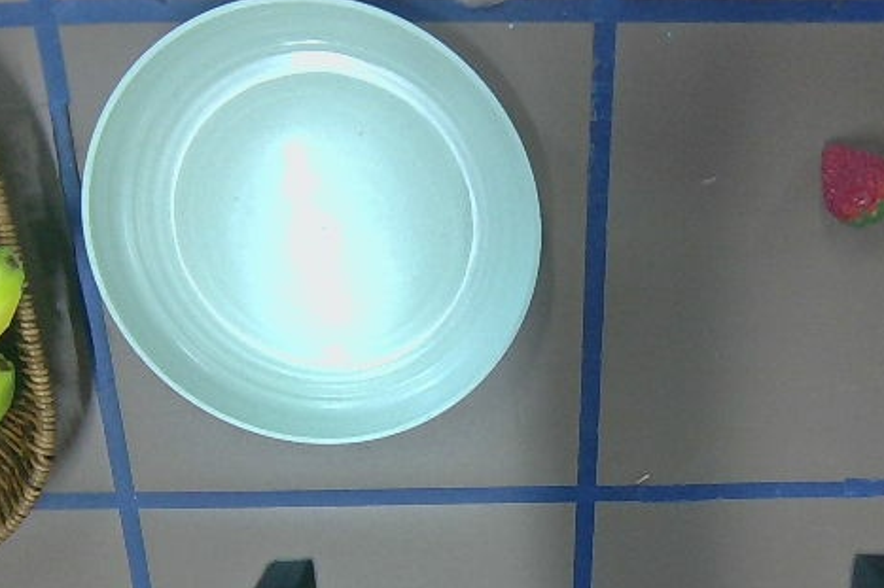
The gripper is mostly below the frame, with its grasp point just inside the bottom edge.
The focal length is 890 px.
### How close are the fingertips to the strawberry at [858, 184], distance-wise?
The strawberry at [858, 184] is 28.7 cm away.

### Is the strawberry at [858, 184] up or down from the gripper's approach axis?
You'd move up.

